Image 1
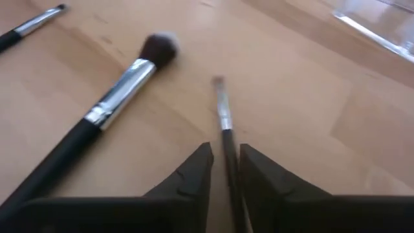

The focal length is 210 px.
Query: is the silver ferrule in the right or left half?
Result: left
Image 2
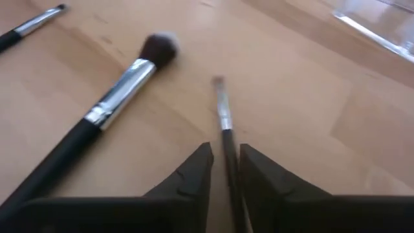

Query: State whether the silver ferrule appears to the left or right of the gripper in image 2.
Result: left
